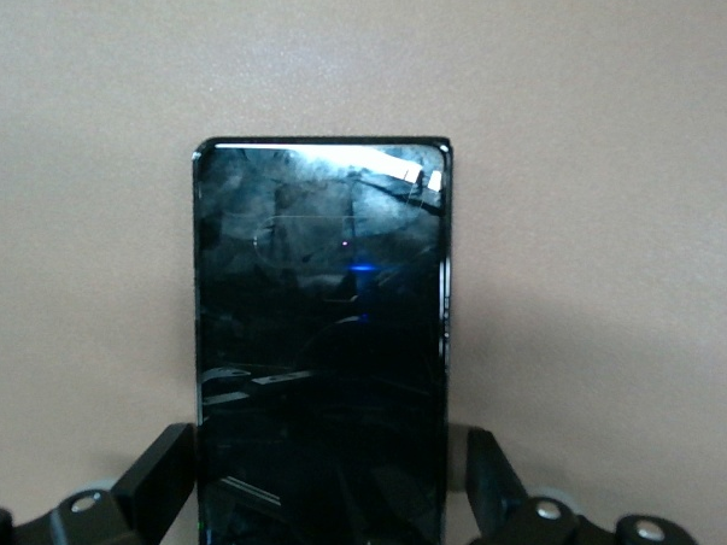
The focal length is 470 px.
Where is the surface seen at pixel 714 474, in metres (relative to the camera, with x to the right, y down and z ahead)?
(0.108, 0.062, 0.143)

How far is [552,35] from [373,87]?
2.12 inches

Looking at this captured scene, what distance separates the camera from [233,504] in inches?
5.30

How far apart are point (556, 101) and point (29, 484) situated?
20.1 centimetres

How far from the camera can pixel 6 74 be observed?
13.7 centimetres

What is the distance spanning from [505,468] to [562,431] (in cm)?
3.1

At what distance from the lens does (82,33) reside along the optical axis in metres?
0.136

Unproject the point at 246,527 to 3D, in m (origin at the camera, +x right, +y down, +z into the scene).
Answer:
(-0.034, 0.074, 0.135)

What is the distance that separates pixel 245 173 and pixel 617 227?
109mm

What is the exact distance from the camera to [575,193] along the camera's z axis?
13.6cm

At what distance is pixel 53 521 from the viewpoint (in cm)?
10.1

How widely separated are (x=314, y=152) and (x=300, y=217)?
0.018 metres

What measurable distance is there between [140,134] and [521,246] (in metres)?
0.118

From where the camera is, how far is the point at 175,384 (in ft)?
0.473

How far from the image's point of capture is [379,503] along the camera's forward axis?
0.435 feet

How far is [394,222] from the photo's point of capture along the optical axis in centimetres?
12.7

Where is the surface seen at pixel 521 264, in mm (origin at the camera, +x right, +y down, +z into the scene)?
(47, -2, 139)

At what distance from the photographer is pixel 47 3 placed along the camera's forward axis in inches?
5.33
